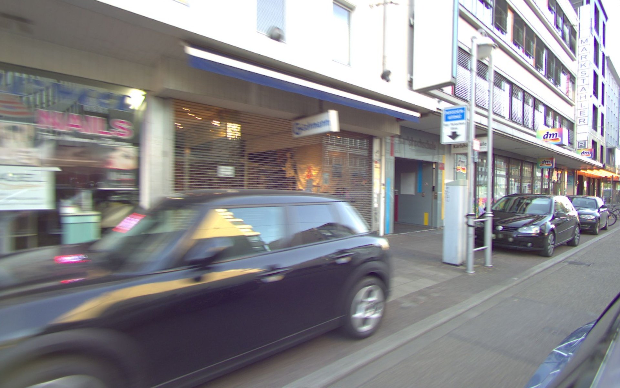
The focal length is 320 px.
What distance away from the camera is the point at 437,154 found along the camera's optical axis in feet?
38.7

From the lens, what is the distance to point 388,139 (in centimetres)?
993

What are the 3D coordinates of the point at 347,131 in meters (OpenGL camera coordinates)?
(1.20, 1.60, -9.15)

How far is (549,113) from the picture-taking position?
69.0 ft

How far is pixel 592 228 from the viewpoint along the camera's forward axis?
1206 cm

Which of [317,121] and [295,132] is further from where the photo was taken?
[295,132]

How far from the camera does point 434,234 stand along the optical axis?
10.3m

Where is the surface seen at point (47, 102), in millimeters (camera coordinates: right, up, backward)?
(-5325, 1749, -6610)

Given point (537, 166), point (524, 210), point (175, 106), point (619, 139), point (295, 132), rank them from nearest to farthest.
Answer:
point (175, 106)
point (295, 132)
point (524, 210)
point (537, 166)
point (619, 139)

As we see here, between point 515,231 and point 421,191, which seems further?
point 421,191

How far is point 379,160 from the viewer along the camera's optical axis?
9.73 meters

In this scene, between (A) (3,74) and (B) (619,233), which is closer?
(A) (3,74)

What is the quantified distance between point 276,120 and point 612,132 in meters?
48.6

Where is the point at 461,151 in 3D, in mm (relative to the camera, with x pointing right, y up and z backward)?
(6309, 1505, -13012)

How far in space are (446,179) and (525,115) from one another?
32.6 feet

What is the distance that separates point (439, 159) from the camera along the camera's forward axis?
11931 millimetres

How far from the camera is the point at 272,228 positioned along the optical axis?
4092mm

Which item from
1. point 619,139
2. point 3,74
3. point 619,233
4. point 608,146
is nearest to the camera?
point 3,74

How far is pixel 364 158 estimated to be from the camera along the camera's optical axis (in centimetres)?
921

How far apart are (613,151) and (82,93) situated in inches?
2092

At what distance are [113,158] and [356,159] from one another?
22.0 feet

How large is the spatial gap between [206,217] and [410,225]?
1118cm

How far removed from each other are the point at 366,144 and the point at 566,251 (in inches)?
227
